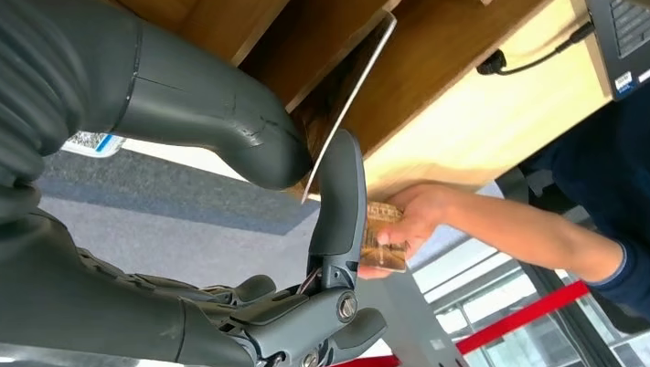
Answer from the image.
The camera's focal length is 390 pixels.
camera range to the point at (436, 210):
43.9 cm
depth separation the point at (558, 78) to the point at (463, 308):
288.4 cm
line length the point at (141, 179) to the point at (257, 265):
114.0 cm
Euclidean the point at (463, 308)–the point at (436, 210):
315.5 cm
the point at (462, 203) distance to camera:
45.3 cm
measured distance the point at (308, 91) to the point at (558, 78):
33.7 cm
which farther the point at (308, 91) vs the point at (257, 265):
the point at (257, 265)
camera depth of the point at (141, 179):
148.5 cm
